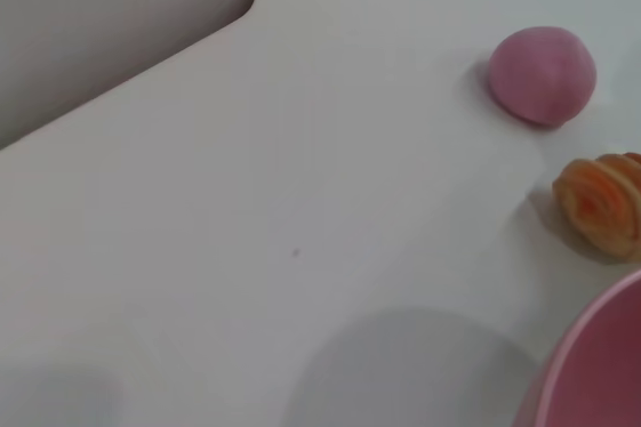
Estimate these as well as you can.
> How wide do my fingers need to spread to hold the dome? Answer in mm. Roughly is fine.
From the image, the width of the dome is estimated at 64 mm.
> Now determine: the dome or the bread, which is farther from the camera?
Ranking the dome and the bread by depth, the farther comes out as the dome.
